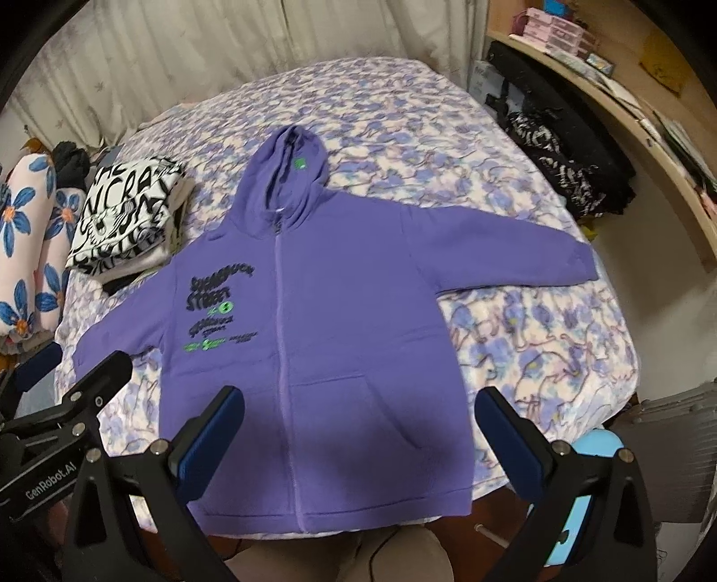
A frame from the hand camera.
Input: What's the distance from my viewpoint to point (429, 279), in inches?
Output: It's 16.7 inches away.
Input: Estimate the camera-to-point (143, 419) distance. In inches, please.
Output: Close to 14.0 inches.
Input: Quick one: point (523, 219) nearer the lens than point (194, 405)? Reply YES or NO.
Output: NO
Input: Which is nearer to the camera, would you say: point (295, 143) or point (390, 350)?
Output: The closer one is point (390, 350).
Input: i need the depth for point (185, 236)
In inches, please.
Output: 20.3 inches or so.
